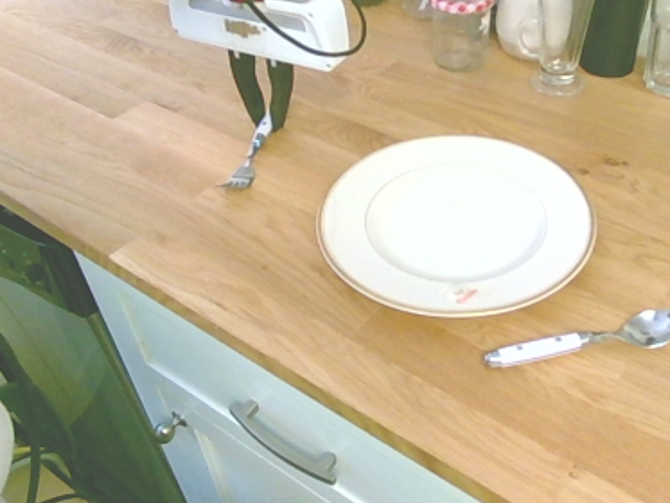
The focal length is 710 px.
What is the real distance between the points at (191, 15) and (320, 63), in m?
0.16
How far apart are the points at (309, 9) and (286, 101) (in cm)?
13.7
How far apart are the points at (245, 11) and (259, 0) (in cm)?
2.9
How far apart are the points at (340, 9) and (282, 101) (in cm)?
12.8
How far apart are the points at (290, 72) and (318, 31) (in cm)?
9.1
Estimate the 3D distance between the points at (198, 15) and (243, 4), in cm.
7.6
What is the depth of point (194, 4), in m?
0.73
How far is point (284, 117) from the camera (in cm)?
78.6
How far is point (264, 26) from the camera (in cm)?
70.9
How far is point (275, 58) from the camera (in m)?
0.73
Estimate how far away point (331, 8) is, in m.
0.69
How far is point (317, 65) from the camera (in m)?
0.71
